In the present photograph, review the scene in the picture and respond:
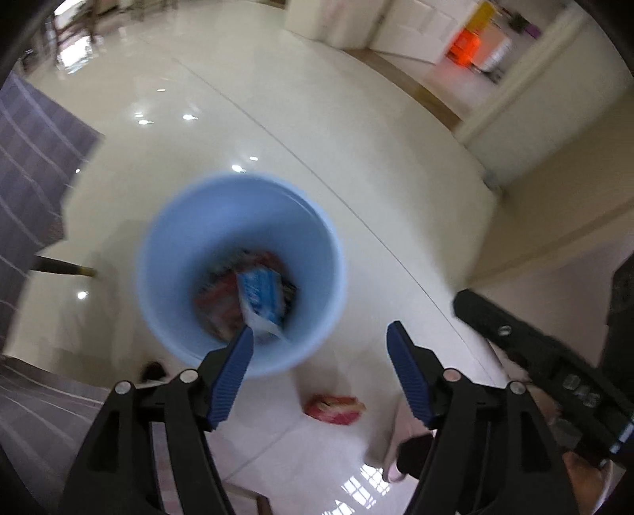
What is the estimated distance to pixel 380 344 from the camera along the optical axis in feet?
1.781

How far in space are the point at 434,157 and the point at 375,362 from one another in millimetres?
815

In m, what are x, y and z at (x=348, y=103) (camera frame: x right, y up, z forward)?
(0.124, 0.646, 0.802)

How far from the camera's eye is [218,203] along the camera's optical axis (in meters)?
0.301

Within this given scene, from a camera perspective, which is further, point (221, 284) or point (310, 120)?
point (310, 120)

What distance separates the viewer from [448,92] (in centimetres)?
121.3

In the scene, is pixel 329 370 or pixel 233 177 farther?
pixel 329 370

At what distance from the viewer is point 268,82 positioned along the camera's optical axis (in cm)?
73.8

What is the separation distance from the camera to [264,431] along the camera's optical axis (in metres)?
0.419

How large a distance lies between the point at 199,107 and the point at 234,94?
0.140 metres

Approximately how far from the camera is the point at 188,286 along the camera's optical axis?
1.167ft

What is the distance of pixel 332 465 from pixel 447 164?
1.111m

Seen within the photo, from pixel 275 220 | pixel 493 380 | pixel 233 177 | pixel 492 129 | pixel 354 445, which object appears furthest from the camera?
pixel 492 129

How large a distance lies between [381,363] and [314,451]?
26.2 centimetres

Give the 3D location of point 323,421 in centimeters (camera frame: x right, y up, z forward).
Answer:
(1.2, -31.2, 42.2)

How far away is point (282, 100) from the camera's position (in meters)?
0.716

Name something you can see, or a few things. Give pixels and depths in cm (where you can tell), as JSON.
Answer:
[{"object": "doorway", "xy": [476, 52]}, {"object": "purple striped rug", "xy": [35, 166]}, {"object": "light blue bucket", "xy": [178, 253], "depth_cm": 30.1}, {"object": "red wrapper", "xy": [334, 408], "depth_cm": 42.1}, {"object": "thin dark pole", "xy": [63, 268]}, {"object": "blue-and-white packet", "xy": [263, 301], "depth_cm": 38.9}]

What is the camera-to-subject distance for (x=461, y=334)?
61.6 cm
